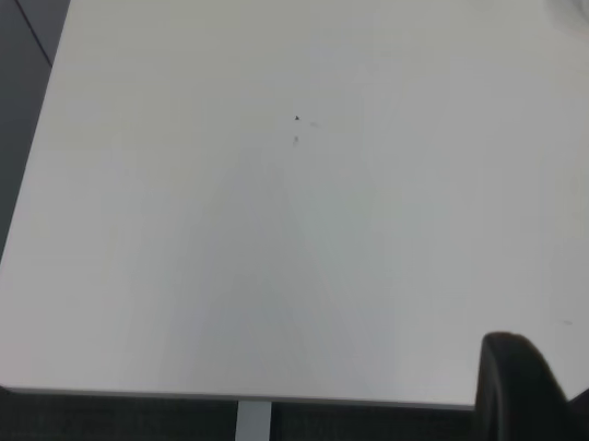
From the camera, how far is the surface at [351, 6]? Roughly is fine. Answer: 24 inches from the camera.
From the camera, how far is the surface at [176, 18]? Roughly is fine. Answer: 24 inches from the camera.
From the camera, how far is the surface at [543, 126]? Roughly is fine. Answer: 21 inches from the camera.
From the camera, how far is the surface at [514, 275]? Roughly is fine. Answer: 19 inches from the camera.
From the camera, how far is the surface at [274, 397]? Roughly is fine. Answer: 18 inches from the camera.
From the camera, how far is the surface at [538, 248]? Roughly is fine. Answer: 20 inches from the camera.
